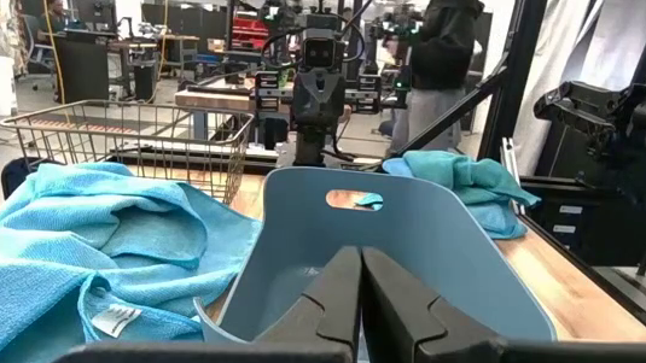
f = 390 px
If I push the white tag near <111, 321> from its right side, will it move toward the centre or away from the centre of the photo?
Away from the centre

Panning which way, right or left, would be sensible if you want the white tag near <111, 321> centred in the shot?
Left

